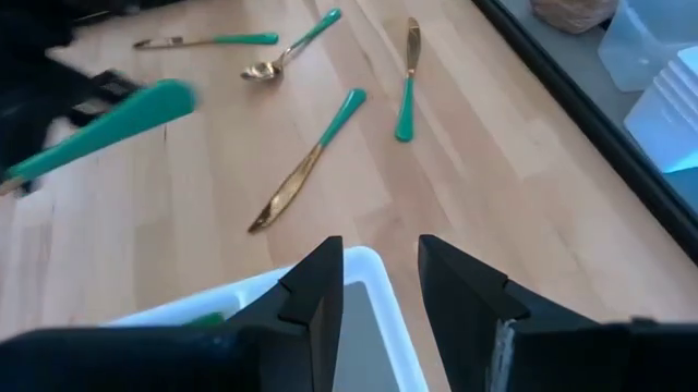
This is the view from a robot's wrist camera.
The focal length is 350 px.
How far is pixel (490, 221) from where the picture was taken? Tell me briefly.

Pixel (490, 221) sits about 0.365 m away.

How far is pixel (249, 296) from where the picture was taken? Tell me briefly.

Pixel (249, 296) sits about 0.305 m away.

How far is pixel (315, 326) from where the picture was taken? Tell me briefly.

Pixel (315, 326) sits about 0.064 m away.

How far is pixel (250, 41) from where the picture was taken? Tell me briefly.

Pixel (250, 41) sits about 0.532 m away.

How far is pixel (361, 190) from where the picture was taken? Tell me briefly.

Pixel (361, 190) sits about 0.396 m away.

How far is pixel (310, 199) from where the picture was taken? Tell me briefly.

Pixel (310, 199) sits about 0.395 m away.

